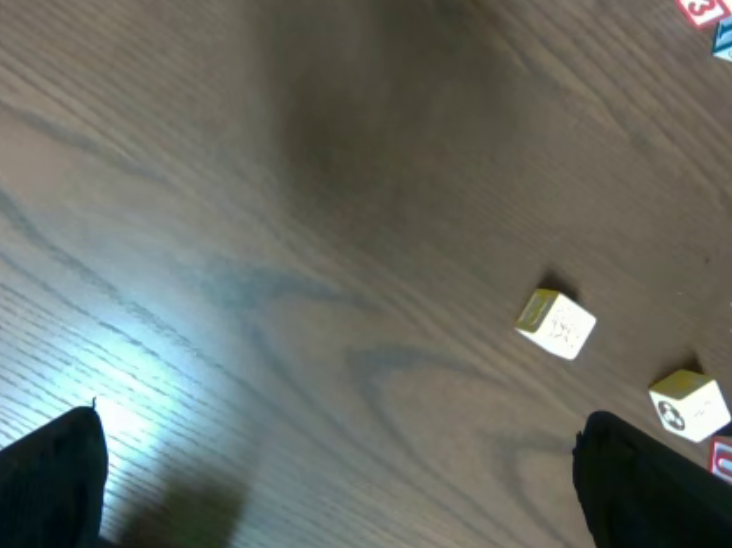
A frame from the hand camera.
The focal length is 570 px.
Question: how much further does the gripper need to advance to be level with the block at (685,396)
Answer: To be level with the block at (685,396), the gripper must still advance 20.9 centimeters.

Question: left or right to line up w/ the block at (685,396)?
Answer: Horizontally, the block at (685,396) is offset from the gripper to the right.

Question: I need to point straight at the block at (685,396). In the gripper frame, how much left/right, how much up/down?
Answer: The in-plane displacement from the gripper axis to the block at (685,396) amounts to 21.9 centimeters to the right and 17.6 centimeters down.

